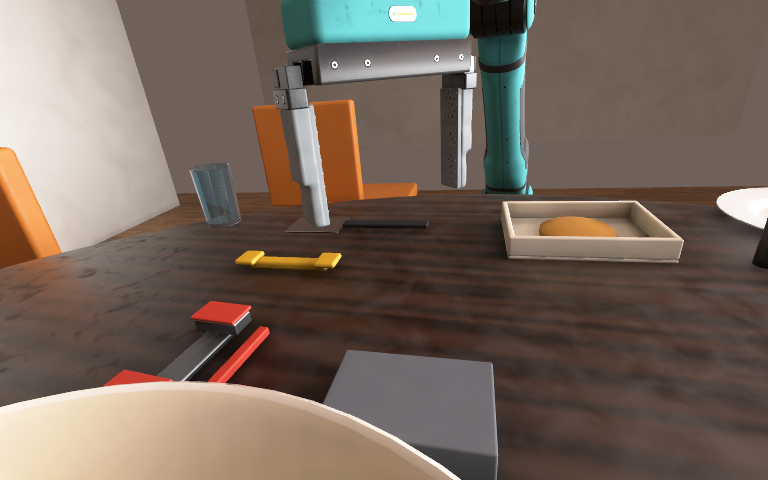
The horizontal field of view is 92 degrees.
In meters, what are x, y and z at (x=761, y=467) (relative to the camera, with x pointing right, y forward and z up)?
(0.234, 0.232, -0.141)

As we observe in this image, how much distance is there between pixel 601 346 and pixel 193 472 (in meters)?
0.333

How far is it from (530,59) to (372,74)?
549.2cm

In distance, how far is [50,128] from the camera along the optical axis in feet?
8.476

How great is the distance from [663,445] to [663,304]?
7.38 inches

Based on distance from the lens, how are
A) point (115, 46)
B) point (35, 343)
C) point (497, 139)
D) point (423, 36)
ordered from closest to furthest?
point (423, 36), point (35, 343), point (497, 139), point (115, 46)

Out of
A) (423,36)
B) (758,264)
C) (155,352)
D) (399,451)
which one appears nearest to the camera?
(399,451)

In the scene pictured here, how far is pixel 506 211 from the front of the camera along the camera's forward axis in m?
0.579

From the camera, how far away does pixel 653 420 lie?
268 mm

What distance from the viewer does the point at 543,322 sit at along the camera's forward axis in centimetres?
37.8

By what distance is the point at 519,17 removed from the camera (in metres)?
0.619

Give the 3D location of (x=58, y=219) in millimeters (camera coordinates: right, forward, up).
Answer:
(-2297, 2644, 145)

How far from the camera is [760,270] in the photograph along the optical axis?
433 mm

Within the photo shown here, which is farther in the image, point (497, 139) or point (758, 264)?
point (497, 139)

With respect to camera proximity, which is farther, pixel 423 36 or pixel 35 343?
pixel 35 343

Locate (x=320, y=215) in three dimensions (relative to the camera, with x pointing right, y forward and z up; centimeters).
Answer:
(-4.1, 24.0, 1.6)

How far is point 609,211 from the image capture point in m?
0.588

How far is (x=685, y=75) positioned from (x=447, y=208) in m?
5.601

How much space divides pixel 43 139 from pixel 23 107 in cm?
21.2

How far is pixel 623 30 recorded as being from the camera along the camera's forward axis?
452.3 centimetres

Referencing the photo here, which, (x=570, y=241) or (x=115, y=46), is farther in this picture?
(x=115, y=46)

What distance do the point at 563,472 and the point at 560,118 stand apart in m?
5.617

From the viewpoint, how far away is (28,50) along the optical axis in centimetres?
244.8
